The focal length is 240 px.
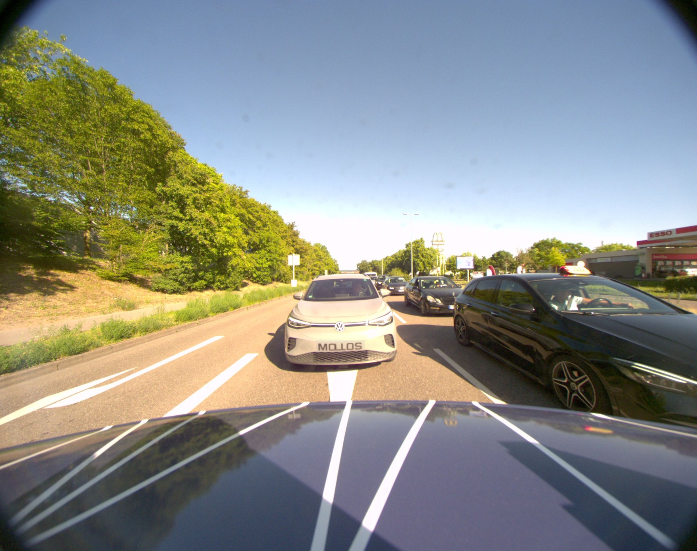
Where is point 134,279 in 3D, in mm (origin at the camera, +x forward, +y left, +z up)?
(14649, 12892, -107)

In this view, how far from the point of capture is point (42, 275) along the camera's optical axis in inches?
422

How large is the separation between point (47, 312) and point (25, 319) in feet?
2.76

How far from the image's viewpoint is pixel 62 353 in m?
4.75

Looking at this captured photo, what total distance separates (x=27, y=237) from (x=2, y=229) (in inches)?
32.8

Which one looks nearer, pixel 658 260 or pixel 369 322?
pixel 369 322

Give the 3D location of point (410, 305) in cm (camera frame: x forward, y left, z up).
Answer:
(1140, -282, -125)

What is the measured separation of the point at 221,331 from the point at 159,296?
878 cm

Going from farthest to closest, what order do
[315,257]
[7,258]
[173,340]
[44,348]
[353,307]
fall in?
[315,257] > [7,258] > [173,340] > [44,348] > [353,307]

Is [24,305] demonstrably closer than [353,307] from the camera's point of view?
No

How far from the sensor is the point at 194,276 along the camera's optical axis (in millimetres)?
15491

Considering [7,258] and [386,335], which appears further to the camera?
[7,258]

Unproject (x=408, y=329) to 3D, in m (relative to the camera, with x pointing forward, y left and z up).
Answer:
(7.52, -1.80, -1.57)

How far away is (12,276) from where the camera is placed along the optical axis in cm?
974

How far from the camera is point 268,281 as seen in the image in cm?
3067

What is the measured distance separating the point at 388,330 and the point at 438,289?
7.67m

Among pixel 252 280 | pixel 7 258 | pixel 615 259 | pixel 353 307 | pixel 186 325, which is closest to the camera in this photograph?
pixel 353 307

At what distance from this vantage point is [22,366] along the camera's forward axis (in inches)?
164

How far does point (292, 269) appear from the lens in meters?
40.9

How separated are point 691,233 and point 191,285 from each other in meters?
46.7

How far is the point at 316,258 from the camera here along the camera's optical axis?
75.2m

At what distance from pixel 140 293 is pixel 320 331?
14.4m

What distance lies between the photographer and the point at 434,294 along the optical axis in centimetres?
919
